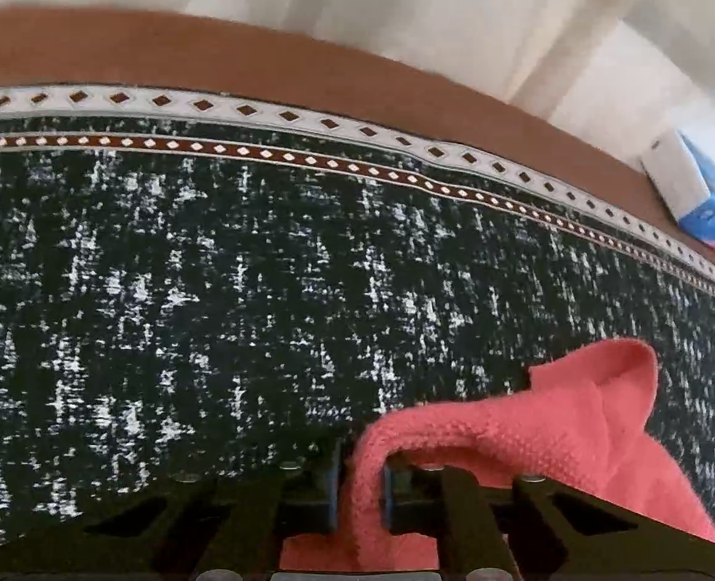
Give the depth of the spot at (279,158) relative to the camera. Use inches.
Approximately 8.1 inches.

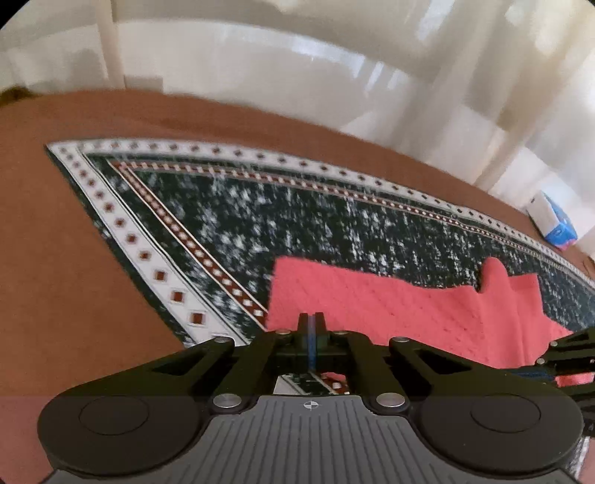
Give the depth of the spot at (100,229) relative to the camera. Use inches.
Approximately 6.6 inches.

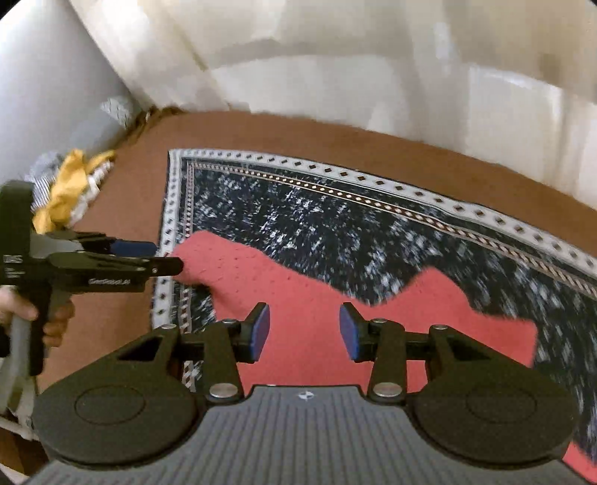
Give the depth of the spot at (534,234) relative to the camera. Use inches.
Approximately 7.6 inches.

